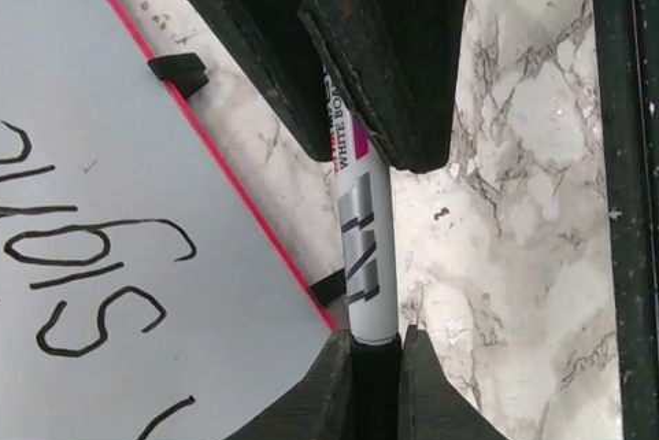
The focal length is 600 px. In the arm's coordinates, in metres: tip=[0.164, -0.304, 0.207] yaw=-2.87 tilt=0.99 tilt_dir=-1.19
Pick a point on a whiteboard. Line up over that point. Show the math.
Whiteboard: pixel (50, 251)
Where the gripper would land: (451, 338)
Gap right in the picture ~ -0.161 m
Gap up in the picture ~ 0.038 m
Picture right, in the arm's axes = (cos(yaw), sin(yaw)) = (cos(-2.87), sin(-2.87)) = (-0.963, -0.268)
Picture up, in the arm's axes = (-sin(yaw), cos(yaw)) = (0.268, -0.963)
Move = gap right * picture right + gap up * picture up = -0.161 * (-0.963, -0.268) + 0.038 * (0.268, -0.963) = (0.165, 0.007) m
New position = tip + move = (0.164, -0.304) + (0.165, 0.007) = (0.329, -0.297) m
Distance to move = sqrt(0.165**2 + 0.007**2) = 0.165 m
Lined up before the move (within 0.02 m)? 0.165 >= 0.02, so no
